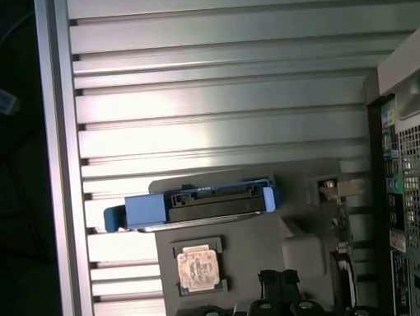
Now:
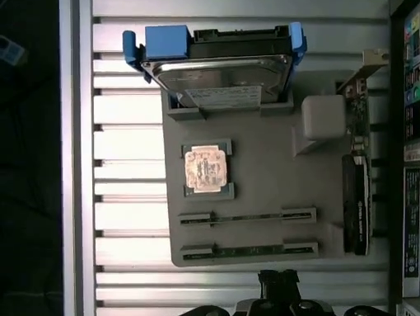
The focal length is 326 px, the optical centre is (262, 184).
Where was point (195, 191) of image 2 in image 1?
[190, 290]
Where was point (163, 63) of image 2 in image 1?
[145, 228]
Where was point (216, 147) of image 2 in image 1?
[206, 247]
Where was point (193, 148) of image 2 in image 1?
[184, 249]
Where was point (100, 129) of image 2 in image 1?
[93, 231]
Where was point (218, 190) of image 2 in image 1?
[212, 287]
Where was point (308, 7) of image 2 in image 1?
[286, 98]
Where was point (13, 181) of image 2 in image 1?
[14, 229]
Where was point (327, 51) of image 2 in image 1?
[308, 140]
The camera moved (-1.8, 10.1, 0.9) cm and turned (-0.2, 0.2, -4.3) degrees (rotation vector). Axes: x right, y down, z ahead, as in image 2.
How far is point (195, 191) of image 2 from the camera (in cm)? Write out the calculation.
Same point in image 1: (190, 290)
Lens distortion: small
Without the rotation = (190, 290) rotated by (0.2, -0.2, 4.3) degrees = (181, 283)
Parallax in y = 283 - 191 = 92 px
Pixels from centre = 283 - 184 = 99 px
Depth = (focal length * move down - pixels from centre * move ahead) / parallax = (326 * 10.1 - 99 * 0.9) / 92 = (3292.6 - 89.1) / 92 = 3203.5 / 92 = 34.8 cm
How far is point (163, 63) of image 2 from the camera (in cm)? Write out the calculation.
Same point in image 1: (145, 228)
Lens distortion: small
Without the rotation = (145, 228) rotated by (0.2, -0.2, 4.3) degrees = (141, 218)
Parallax in y = 218 - 63 = 155 px
Pixels from centre = 218 - 184 = 34 px
Depth = (focal length * move down - pixels from centre * move ahead) / parallax = (326 * 10.1 - 34 * 0.9) / 155 = (3292.6 - 30.6) / 155 = 3262 / 155 = 21.0 cm
